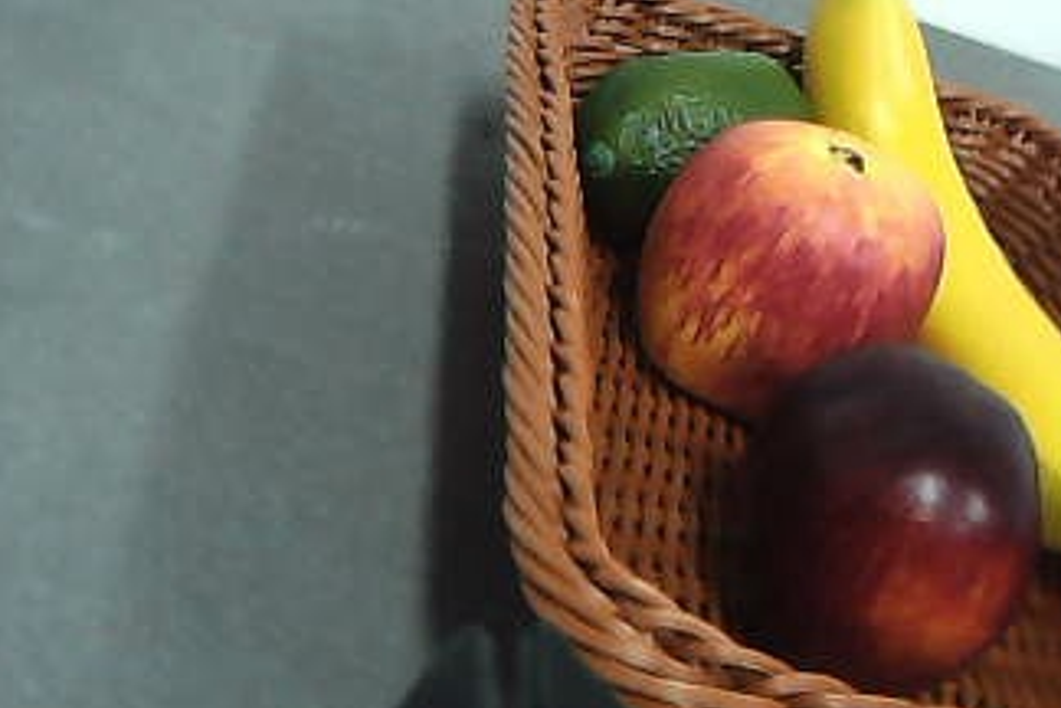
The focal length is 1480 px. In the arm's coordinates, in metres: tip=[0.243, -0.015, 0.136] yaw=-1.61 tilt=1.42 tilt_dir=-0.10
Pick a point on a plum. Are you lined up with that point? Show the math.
Plum: pixel (902, 512)
Where the gripper would land if lowered straight down: below the picture
Gap right in the picture ≈ 0.093 m
Gap up in the picture ≈ 0.125 m
Picture right, in the arm's axes = (cos(yaw), sin(yaw)) = (cos(-1.61), sin(-1.61)) = (-0.039, -0.999)
Picture up, in the arm's axes = (-sin(yaw), cos(yaw)) = (0.999, -0.039)
Move = gap right × picture right + gap up × picture up = 0.093 × (-0.039, -0.999) + 0.125 × (0.999, -0.039) = (0.121, -0.098) m
New position = tip + move = (0.243, -0.015) + (0.121, -0.098) = (0.364, -0.113) m
Length of the move = √(0.121² + (-0.098)²) = 0.156 m
Lined up (within 0.02 m)? 0.156 ≥ 0.02, so no
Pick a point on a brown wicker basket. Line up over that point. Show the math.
Brown wicker basket: pixel (584, 512)
Where the gripper would land if lowered straight down: below the picture
Gap right in the picture ≈ 0.029 m
Gap up in the picture ≈ 0.096 m
Picture right, in the arm's axes = (cos(yaw), sin(yaw)) = (cos(-1.61), sin(-1.61)) = (-0.039, -0.999)
Picture up, in the arm's axes = (-sin(yaw), cos(yaw)) = (0.999, -0.039)
Move = gap right × picture right + gap up × picture up = 0.029 × (-0.039, -0.999) + 0.096 × (0.999, -0.039) = (0.095, -0.033) m
New position = tip + move = (0.243, -0.015) + (0.095, -0.033) = (0.338, -0.048) m
Length of the move = √(0.095² + (-0.033)²) = 0.101 m
Lined up before the move (within 0.02 m)? 0.101 ≥ 0.02, so no
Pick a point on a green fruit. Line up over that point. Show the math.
Green fruit: pixel (672, 129)
Where the gripper would land if lowered straight down: below the picture
Gap right in the picture ≈ 0.061 m
Gap up in the picture ≈ 0.271 m
Picture right, in the arm's axes = (cos(yaw), sin(yaw)) = (cos(-1.61), sin(-1.61)) = (-0.039, -0.999)
Picture up, in the arm's axes = (-sin(yaw), cos(yaw)) = (0.999, -0.039)
Move = gap right × picture right + gap up × picture up = 0.061 × (-0.039, -0.999) + 0.271 × (0.999, -0.039) = (0.268, -0.072) m
New position = tip + move = (0.243, -0.015) + (0.268, -0.072) = (0.511, -0.087) m
Length of the move = √(0.268² + (-0.072)²) = 0.278 m
Lined up before the move (within 0.02 m)? 0.278 ≥ 0.02, so no
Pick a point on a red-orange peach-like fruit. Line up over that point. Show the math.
Red-orange peach-like fruit: pixel (781, 263)
Where the gripper would land if lowered straight down: below the picture
Gap right in the picture ≈ 0.080 m
Gap up in the picture ≈ 0.203 m
Picture right, in the arm's axes = (cos(yaw), sin(yaw)) = (cos(-1.61), sin(-1.61)) = (-0.039, -0.999)
Picture up, in the arm's axes = (-sin(yaw), cos(yaw)) = (0.999, -0.039)
Move = gap right × picture right + gap up × picture up = 0.080 × (-0.039, -0.999) + 0.203 × (0.999, -0.039) = (0.200, -0.088) m
New position = tip + move = (0.243, -0.015) + (0.200, -0.088) = (0.443, -0.103) m
Length of the move = √(0.200² + (-0.088)²) = 0.219 m
Lined up before the move (within 0.02 m)? 0.219 ≥ 0.02, so no
